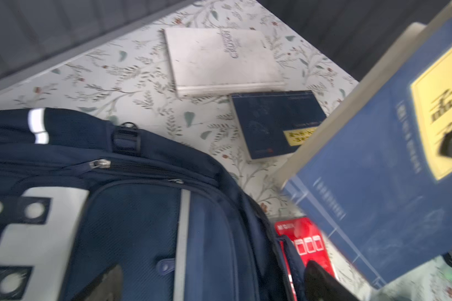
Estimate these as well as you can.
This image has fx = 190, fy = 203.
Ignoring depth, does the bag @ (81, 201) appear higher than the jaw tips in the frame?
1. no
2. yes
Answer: 2
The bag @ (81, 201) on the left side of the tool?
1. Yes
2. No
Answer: 1
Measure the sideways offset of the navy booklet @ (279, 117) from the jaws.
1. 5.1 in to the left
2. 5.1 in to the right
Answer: 2
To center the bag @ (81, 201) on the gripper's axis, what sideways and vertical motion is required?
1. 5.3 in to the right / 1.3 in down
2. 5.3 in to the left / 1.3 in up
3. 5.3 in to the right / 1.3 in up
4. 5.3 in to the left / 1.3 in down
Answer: 4
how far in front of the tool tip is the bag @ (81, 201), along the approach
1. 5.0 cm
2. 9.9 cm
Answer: 2
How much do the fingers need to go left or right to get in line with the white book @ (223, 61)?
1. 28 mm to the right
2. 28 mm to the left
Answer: 1
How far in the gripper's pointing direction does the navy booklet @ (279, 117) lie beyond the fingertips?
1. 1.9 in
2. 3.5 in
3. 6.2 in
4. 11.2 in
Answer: 4
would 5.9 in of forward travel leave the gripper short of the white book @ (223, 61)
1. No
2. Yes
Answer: 2
